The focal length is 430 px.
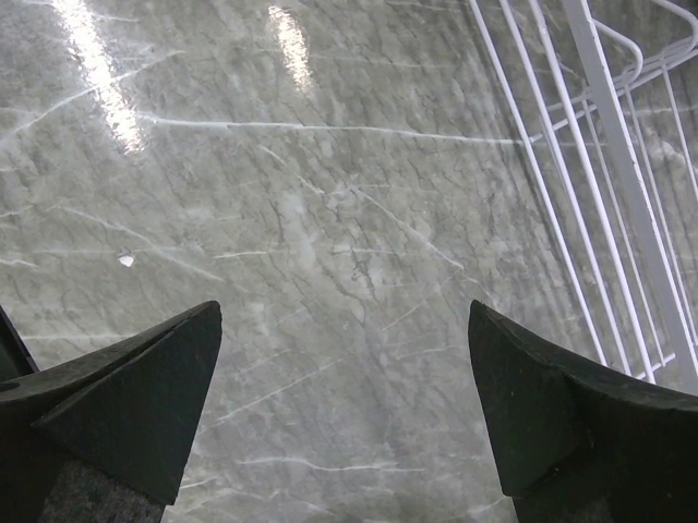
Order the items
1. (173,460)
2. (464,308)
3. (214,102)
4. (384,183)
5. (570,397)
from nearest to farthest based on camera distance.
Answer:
1. (570,397)
2. (173,460)
3. (214,102)
4. (384,183)
5. (464,308)

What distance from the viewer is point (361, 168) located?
10.40 inches

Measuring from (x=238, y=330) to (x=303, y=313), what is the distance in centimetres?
4.2

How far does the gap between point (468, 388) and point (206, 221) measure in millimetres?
211

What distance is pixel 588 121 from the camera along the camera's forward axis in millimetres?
287

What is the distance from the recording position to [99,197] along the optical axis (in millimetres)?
240

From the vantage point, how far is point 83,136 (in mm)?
233

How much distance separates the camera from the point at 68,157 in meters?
0.233

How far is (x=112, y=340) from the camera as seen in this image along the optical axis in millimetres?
255

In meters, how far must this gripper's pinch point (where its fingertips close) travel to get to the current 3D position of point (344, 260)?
0.124

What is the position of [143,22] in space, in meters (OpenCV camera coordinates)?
(-0.115, -0.128, 0.229)

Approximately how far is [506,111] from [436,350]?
0.165 meters

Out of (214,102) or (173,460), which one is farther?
(214,102)

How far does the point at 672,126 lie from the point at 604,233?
8.8cm

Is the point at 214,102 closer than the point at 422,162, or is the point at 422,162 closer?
the point at 214,102

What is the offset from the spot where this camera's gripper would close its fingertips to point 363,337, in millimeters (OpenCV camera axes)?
(10, 33, 135)

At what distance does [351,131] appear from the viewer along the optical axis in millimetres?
259

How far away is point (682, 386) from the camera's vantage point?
34.1 centimetres

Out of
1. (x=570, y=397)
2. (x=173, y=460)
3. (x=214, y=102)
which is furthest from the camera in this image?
(x=214, y=102)

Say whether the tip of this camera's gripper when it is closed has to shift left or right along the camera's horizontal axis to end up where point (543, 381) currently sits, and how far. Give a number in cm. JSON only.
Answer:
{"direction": "right", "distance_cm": 4.3}

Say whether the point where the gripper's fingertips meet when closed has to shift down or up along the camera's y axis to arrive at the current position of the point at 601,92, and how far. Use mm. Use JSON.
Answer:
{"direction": "up", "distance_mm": 84}

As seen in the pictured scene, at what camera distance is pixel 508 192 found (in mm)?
285

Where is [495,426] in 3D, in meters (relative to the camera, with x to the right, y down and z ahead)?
(0.038, 0.046, 0.118)

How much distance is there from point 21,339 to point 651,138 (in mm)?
425

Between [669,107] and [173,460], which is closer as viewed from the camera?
[173,460]

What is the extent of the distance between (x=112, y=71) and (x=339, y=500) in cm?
30.8

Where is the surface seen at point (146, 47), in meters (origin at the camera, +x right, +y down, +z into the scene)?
(-0.115, -0.115, 0.231)
